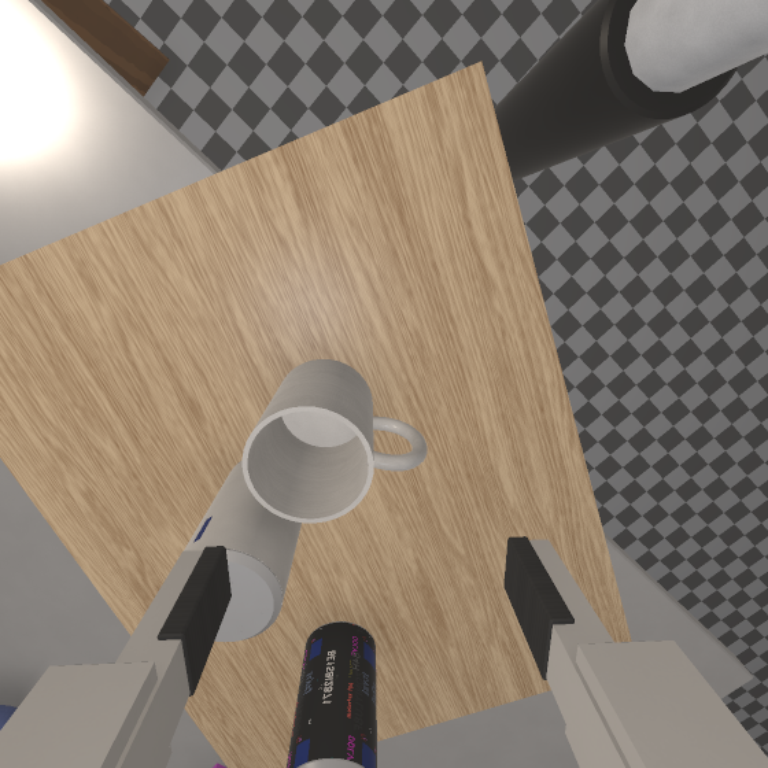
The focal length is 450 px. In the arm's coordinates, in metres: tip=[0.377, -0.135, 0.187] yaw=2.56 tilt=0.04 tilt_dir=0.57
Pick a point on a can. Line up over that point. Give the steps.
Can: pixel (248, 556)
Spot straight below the gripper: (369, 383)
Error right in the picture ≈ -0.068 m
Error up in the picture ≈ -0.060 m
Picture right, in the arm's axes = (cos(yaw), sin(yaw)) = (cos(2.56), sin(2.56)) = (-0.836, 0.549)
Picture up, in the arm's axes = (-sin(yaw), cos(yaw)) = (-0.549, -0.836)
Move = error right × picture right + error up × picture up = -0.068 × (-0.836, 0.549) + (-0.060) × (-0.549, -0.836) = (0.090, 0.013) m
New position = tip + move = (0.377, -0.135) + (0.090, 0.013) = (0.467, -0.122) m
Distance to move = √(0.090² + 0.013²) = 0.091 m
Lined up before the move (within 0.02 m)? 0.091 ≥ 0.02, so no
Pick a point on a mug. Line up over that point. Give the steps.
Mug: pixel (320, 447)
Spot straight below the gripper: (369, 383)
Error right in the picture ≈ -0.039 m
Error up in the picture ≈ -0.051 m
Picture right, in the arm's axes = (cos(yaw), sin(yaw)) = (cos(2.56), sin(2.56)) = (-0.836, 0.549)
Picture up, in the arm's axes = (-sin(yaw), cos(yaw)) = (-0.549, -0.836)
Move = error right × picture right + error up × picture up = -0.039 × (-0.836, 0.549) + (-0.051) × (-0.549, -0.836) = (0.061, 0.021) m
New position = tip + move = (0.377, -0.135) + (0.061, 0.021) = (0.438, -0.114) m
Distance to move = √(0.061² + 0.021²) = 0.065 m
Lined up before the move (within 0.02 m)? 0.065 ≥ 0.02, so no
